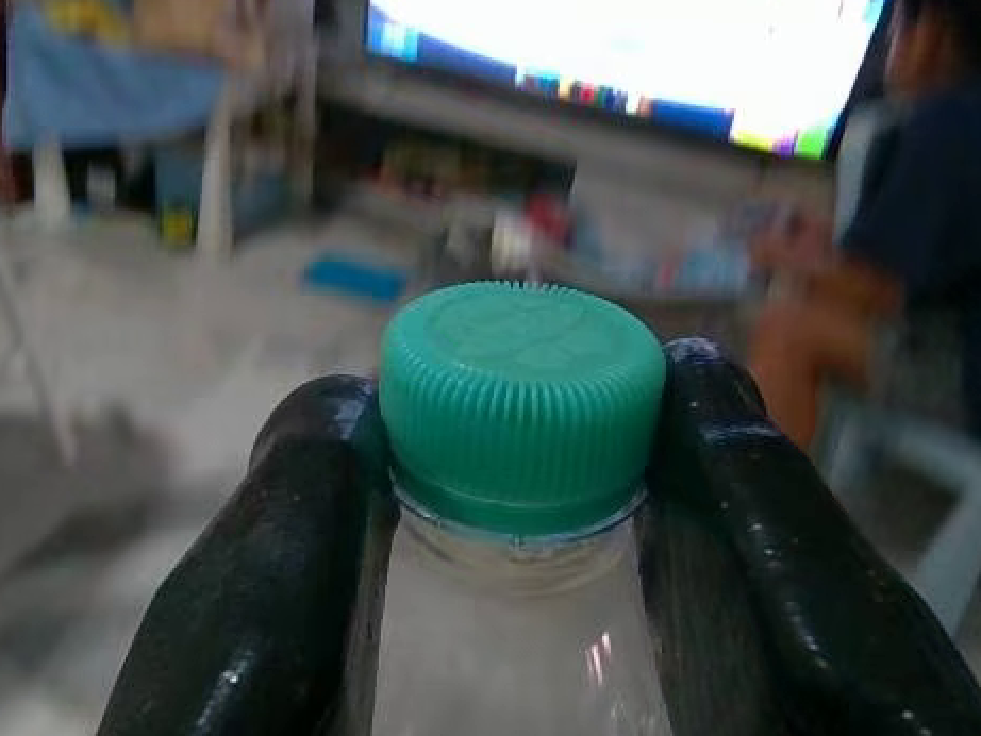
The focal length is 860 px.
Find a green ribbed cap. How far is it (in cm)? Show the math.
Location: (518, 494)
Endpoints: (380, 402), (656, 420)
Size in pixels = sqrt((656 - 380)**2 + (420 - 402)**2) = 277 px
Actual size ~ 2.7 cm
Depth = focal length * actual size / size in pixels = 860 * 2.7 / 277 = 8.4 cm
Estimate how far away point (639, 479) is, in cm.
8.6
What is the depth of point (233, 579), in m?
0.062
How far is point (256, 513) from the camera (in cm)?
6.8
